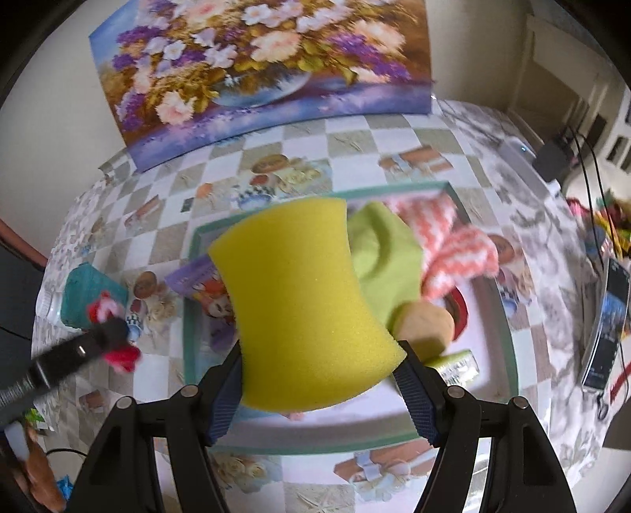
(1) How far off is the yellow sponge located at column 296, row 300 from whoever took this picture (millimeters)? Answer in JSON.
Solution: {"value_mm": 98}
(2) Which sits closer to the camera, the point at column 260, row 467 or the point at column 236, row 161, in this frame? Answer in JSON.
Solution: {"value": "point at column 260, row 467"}
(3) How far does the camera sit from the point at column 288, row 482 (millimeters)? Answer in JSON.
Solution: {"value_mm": 164}
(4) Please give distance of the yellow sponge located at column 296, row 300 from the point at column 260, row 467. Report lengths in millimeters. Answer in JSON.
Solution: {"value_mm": 191}
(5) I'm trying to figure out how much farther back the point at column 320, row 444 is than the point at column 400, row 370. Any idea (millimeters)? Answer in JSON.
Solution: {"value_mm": 74}
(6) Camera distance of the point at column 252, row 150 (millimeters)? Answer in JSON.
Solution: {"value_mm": 328}
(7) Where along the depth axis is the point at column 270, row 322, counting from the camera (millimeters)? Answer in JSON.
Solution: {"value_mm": 99}
